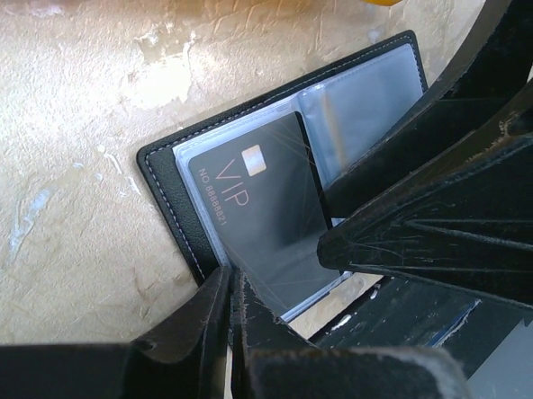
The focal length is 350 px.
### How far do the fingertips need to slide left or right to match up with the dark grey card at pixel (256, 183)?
Something like 1.1 cm right.

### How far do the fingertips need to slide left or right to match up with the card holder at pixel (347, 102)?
Something like 5.5 cm right.

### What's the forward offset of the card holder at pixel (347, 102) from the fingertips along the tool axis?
Looks like 7.3 cm.

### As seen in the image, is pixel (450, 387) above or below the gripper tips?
In the image, pixel (450, 387) is below the gripper tips.

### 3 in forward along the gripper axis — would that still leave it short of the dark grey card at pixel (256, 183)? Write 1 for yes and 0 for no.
0

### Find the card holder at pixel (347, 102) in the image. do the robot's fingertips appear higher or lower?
The robot's fingertips are lower in the image.

